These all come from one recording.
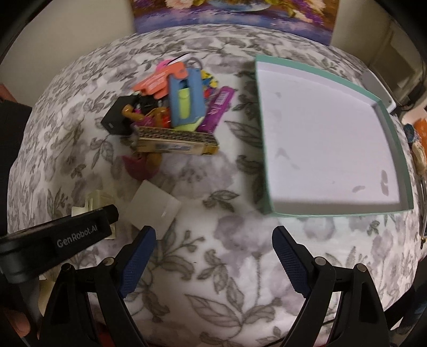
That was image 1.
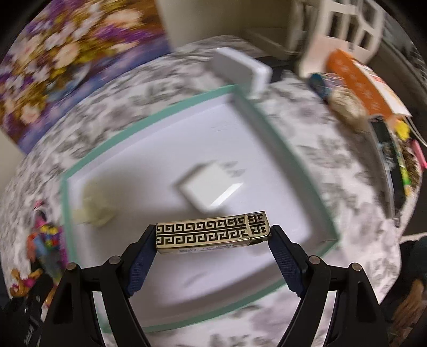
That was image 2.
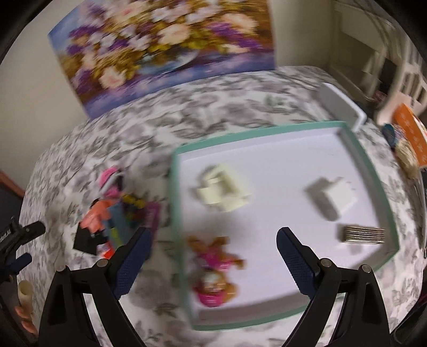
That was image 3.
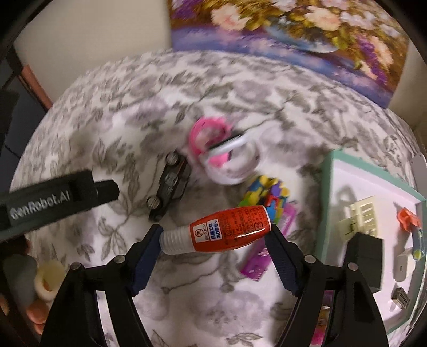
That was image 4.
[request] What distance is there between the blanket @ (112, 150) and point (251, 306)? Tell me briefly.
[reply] Estimated: 10.3 inches.
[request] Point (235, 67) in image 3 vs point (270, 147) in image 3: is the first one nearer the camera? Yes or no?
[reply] No
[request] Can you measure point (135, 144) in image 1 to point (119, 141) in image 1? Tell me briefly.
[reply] Around 2.8 inches.
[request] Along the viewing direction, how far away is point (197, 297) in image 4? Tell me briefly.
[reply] 5.1 inches, roughly.
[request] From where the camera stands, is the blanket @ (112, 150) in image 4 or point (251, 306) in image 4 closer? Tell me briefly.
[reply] Point (251, 306) in image 4, by the look of it.
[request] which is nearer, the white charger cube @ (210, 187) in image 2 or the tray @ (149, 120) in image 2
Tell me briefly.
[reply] Should be the white charger cube.
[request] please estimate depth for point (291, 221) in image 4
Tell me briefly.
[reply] Approximately 5.6 inches.
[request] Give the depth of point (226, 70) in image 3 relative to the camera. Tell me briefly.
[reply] It's about 13.8 inches away.
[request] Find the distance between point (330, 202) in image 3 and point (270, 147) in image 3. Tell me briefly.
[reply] That's roughly 4.7 inches.
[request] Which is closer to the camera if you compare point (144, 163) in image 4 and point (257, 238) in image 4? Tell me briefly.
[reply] That would be point (257, 238) in image 4.
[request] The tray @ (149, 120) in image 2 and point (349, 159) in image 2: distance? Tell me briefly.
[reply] I'd say 11.3 inches.
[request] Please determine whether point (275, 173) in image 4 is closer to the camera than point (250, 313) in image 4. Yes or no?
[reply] No
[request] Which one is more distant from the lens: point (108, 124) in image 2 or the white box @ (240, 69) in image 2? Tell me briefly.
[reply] Point (108, 124) in image 2, by depth.
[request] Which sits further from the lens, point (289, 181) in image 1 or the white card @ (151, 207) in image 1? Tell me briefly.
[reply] My answer is point (289, 181) in image 1.
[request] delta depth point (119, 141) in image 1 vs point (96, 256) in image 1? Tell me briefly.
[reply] My estimate is 1.7 inches.
